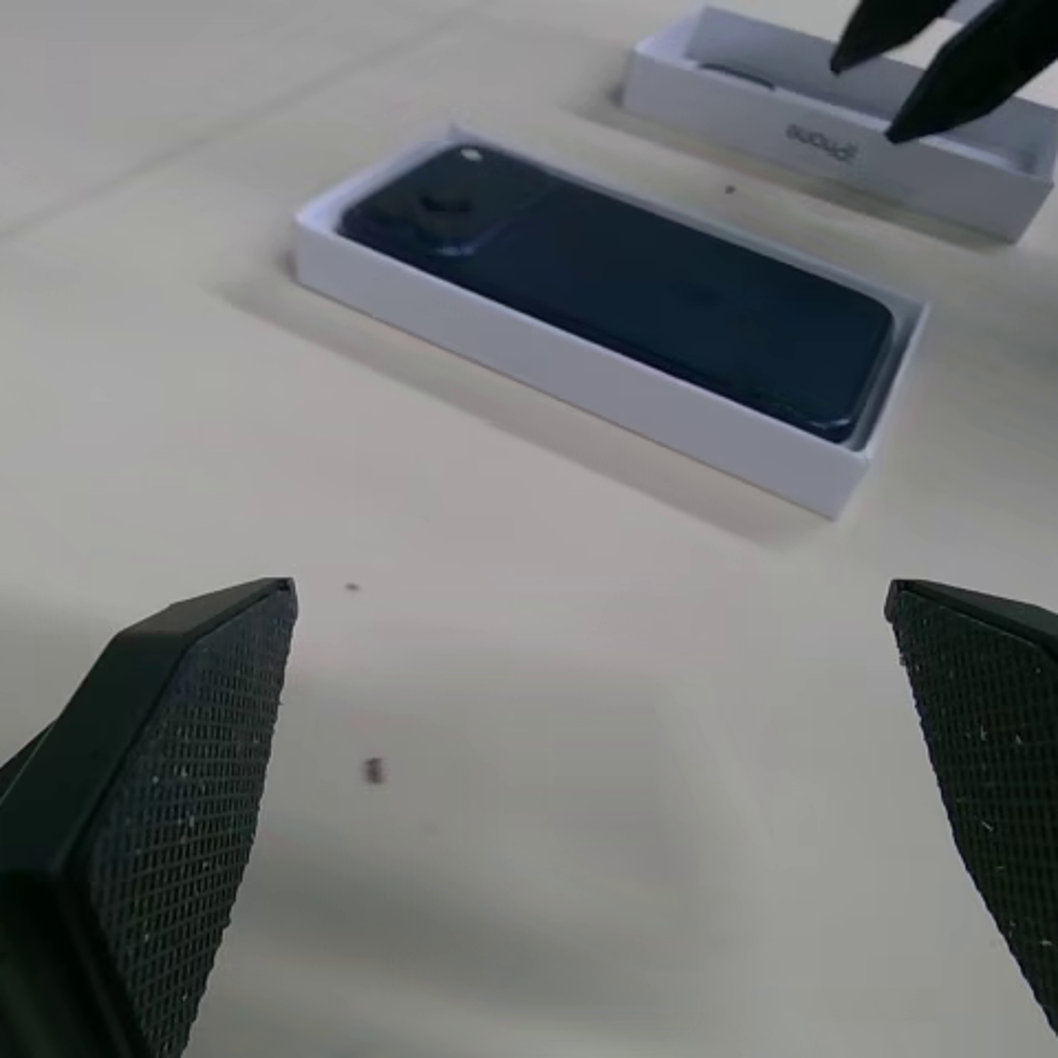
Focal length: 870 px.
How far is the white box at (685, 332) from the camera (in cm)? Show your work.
True size ≈ 16.8 cm
Edge pixels: (333, 187), (881, 414)
Apparent size = √((881 − 333)² + (414 − 187)²) = 593 px
Depth = focal length × true size / apparent size = 870 × 16.8 / 593 = 24.6 cm
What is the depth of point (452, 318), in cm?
23.7
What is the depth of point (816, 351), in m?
0.235
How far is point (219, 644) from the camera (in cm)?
7.9
